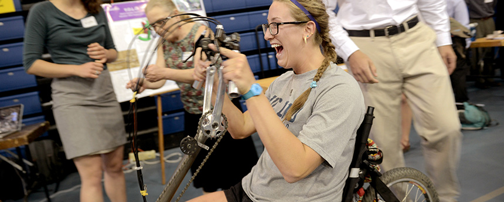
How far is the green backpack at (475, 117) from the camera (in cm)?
359.6
